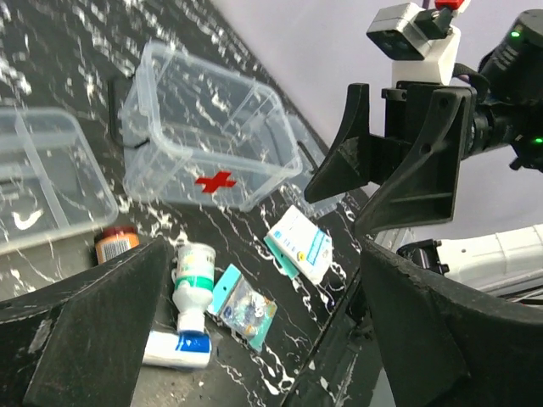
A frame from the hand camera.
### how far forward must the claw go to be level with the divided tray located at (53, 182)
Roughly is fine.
0.18 meters

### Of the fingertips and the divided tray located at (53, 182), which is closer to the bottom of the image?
the fingertips

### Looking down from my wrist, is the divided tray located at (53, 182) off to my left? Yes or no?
yes

